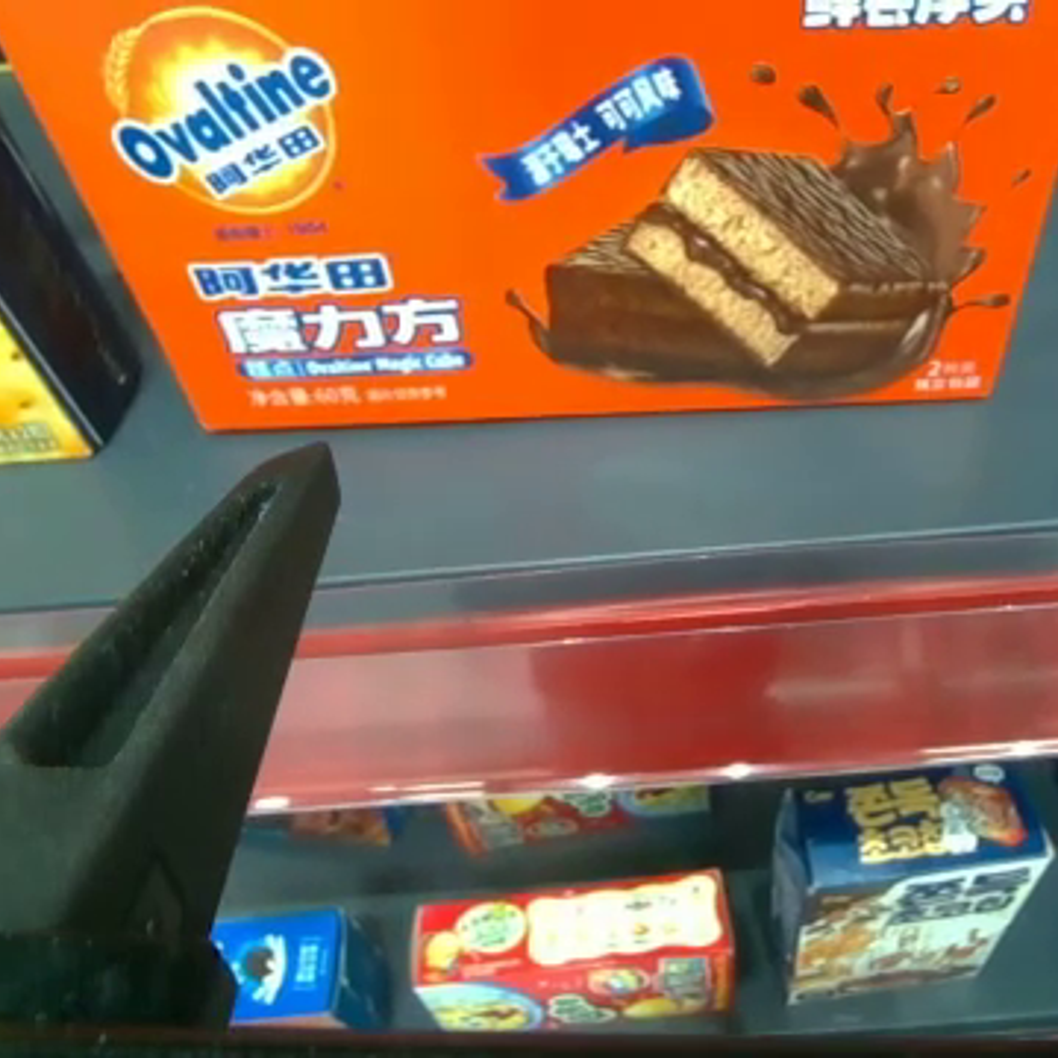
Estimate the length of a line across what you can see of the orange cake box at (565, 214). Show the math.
Actual size ~ 16.5 cm
Opposite edges: (92, 214), (1044, 214)
Size in the image = 1044 - 92 = 952 px
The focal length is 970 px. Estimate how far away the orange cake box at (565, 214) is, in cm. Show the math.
Depth = focal length * actual size / size in the image = 970 * 16.5 / 952 = 16.8 cm
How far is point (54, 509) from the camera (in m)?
0.195
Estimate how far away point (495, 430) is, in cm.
20.1
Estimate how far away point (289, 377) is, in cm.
19.3
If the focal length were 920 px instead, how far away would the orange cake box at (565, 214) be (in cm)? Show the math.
Depth = focal length * actual size / size in the image = 920 * 16.5 / 952 = 15.9 cm
